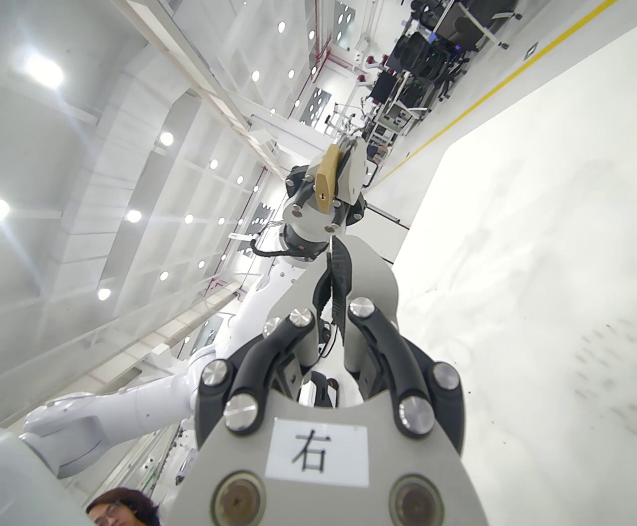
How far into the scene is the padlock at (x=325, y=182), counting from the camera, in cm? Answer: about 18.9 centimeters
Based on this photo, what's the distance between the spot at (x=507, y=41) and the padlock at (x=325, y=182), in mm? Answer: about 3478 millimeters
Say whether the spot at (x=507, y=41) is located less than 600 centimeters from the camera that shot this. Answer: yes
